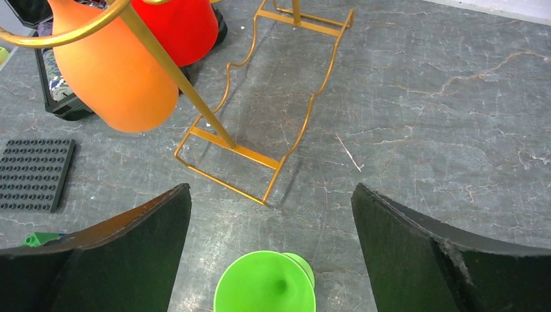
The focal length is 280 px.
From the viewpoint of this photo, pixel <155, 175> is 459 mm away.
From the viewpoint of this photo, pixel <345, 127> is 436 mm away.
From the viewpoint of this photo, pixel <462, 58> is 443 mm away.
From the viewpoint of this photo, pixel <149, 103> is 251 mm away.
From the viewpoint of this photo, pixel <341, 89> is 458 mm away.
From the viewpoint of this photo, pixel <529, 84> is 414 mm away.
